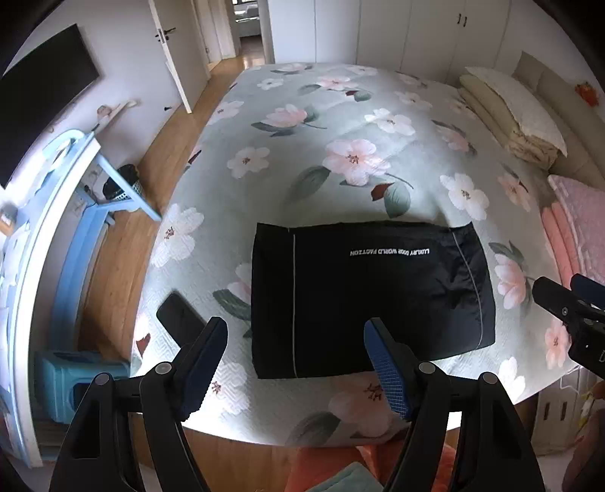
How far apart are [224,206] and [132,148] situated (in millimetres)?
1645

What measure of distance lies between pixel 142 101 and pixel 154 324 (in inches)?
80.23

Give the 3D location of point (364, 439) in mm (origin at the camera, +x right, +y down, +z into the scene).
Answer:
(144, 393, 380)

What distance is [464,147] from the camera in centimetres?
73.6

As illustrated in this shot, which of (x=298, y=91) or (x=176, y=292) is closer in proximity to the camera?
(x=176, y=292)

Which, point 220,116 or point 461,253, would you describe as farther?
point 220,116

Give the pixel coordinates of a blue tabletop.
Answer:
(55, 182)

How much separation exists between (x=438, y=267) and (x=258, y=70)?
1.427m

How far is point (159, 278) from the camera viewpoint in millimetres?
546

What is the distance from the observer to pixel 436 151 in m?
0.713

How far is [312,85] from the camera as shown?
0.924 metres

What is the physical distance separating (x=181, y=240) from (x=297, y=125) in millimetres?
575

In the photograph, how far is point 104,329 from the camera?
1005mm

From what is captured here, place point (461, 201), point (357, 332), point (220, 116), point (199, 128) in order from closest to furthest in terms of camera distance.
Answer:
point (357, 332), point (461, 201), point (220, 116), point (199, 128)

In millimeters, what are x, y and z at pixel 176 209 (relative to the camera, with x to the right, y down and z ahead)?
(-374, -152, 637)

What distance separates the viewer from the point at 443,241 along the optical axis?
1.557 feet

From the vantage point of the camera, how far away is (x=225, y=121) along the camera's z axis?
2.671 feet

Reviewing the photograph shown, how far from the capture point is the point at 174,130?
1.753 m
